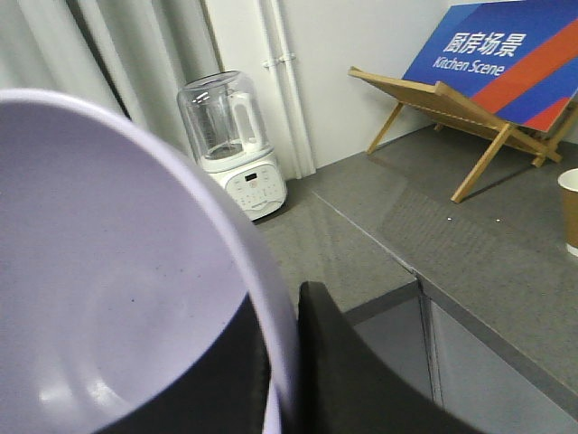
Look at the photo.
nearer the camera, the spot at (474, 227) or the spot at (1, 361)	The spot at (1, 361).
nearer the camera, the spot at (264, 374) or the spot at (256, 51)	The spot at (264, 374).
camera depth of the spot at (530, 17)	41.5 inches.
depth at the spot at (181, 95)	43.3 inches.
the spot at (430, 171) depth (from camera)	46.8 inches.
range the spot at (1, 361) to the spot at (264, 374)	5.4 inches.
